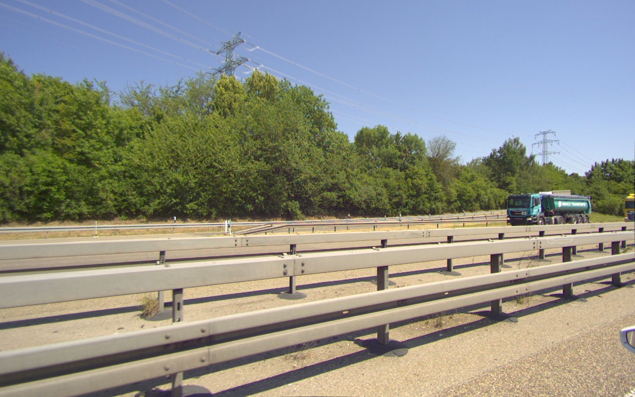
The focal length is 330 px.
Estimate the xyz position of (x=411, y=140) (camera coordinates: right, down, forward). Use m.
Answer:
(16.06, -10.22, 57.21)

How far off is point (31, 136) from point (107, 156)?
5.14m

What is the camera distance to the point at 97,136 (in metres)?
28.0

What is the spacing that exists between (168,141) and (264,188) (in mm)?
10485

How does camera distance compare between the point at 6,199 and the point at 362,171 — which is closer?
the point at 6,199

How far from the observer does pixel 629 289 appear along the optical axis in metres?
5.79

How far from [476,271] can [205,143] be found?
29.2 metres

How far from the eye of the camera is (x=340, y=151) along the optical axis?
1806 inches

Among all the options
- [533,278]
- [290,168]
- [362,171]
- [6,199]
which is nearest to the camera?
[533,278]

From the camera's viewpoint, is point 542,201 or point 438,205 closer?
point 542,201

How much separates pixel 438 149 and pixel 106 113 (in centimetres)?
5210

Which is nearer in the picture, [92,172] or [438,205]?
[92,172]

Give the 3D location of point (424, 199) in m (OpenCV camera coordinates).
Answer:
(18.20, -0.25, 56.60)

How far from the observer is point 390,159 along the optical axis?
178ft

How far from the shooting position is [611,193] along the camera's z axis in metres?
69.6

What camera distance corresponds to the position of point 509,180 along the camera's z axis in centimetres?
7909

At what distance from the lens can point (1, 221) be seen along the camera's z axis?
23612 millimetres

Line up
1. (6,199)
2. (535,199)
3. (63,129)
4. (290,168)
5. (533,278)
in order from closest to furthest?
(533,278) < (6,199) < (63,129) < (535,199) < (290,168)

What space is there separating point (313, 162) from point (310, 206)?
541 cm

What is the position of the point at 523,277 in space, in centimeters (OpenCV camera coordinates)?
(271, 97, 433)

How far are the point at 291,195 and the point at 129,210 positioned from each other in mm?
17418

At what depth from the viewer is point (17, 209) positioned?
24715 mm

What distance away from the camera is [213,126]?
32.8 meters
